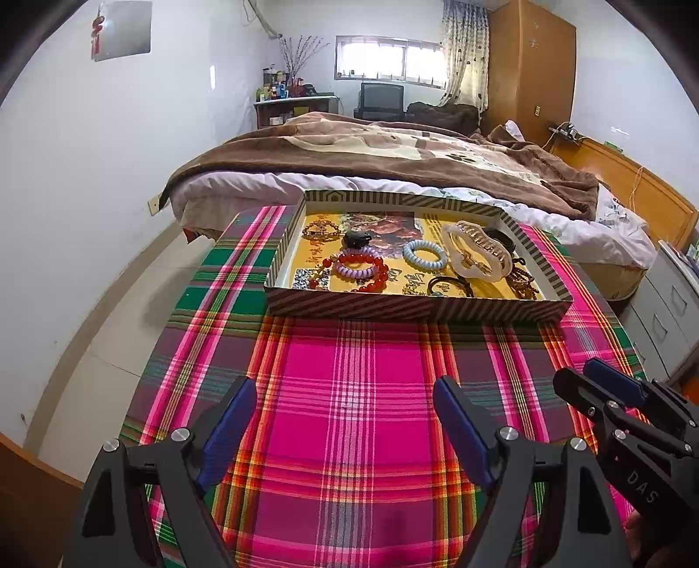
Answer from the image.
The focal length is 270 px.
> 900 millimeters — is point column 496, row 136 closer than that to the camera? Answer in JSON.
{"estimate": false}
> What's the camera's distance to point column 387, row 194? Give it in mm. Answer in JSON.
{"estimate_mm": 383}
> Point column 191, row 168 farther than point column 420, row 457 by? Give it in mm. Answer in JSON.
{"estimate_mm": 467}
